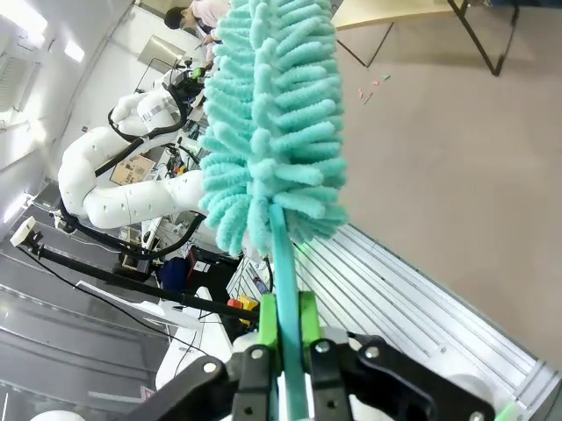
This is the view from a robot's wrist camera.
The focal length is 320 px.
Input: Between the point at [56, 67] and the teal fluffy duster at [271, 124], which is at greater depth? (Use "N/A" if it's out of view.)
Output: I think the point at [56, 67].
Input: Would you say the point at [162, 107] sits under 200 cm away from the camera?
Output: yes
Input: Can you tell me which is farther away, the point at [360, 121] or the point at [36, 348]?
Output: That would be the point at [36, 348].
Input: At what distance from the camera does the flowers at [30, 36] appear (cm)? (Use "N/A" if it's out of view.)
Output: N/A
